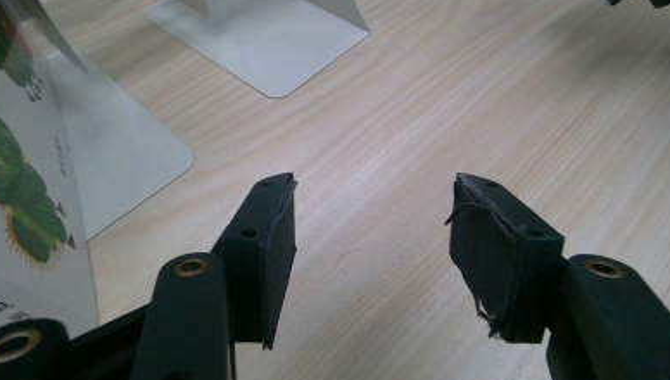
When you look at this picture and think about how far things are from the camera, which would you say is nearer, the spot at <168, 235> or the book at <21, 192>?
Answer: the book at <21, 192>
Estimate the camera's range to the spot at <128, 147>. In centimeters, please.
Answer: 19.0cm
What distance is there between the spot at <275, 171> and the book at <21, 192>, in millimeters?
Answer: 95mm
